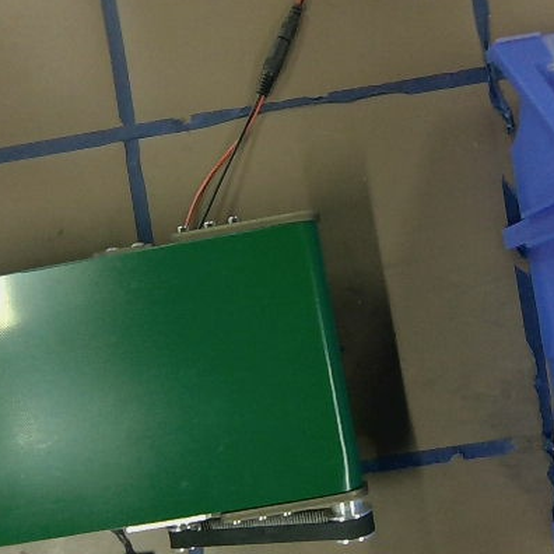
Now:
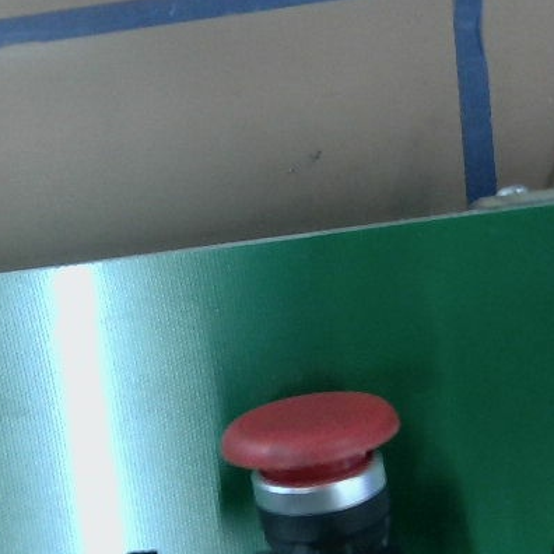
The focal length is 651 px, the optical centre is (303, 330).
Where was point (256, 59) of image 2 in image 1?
[27, 183]
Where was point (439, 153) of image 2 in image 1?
[124, 227]
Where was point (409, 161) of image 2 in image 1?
[108, 232]
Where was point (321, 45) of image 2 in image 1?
[60, 175]
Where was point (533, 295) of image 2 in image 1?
[118, 294]
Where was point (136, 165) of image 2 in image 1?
out of view
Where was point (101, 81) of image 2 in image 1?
out of view
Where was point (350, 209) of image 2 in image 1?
[80, 258]
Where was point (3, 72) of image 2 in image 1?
out of view
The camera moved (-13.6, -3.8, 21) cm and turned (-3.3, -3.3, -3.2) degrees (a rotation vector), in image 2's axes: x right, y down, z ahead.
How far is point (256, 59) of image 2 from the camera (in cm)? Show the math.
Same point in image 1: (27, 183)
Lens distortion: small
With the camera's turn undone = (27, 183) rotated by (3.3, 3.3, 3.2) degrees = (76, 133)
Disparity in x = 76 - 256 = -180 px
Pixels from centre = 76 - 303 = -227 px
Depth = (focal length * move right - pixels from centre * move ahead) / disparity = (651 * (-13.6) - (-227) * 21) / (-180) = (-8853.6 - (-4767)) / (-180) = -4086.6 / (-180) = 22.7 cm
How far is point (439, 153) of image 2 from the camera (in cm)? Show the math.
Same point in image 1: (124, 227)
Lens distortion: small
With the camera's turn undone = (124, 227) rotated by (3.3, 3.3, 3.2) degrees = (169, 181)
Disparity in x = 169 - 439 = -270 px
Pixels from centre = 169 - 303 = -134 px
Depth = (focal length * move right - pixels from centre * move ahead) / disparity = (651 * (-13.6) - (-134) * 21) / (-270) = (-8853.6 - (-2814)) / (-270) = -6039.6 / (-270) = 22.4 cm
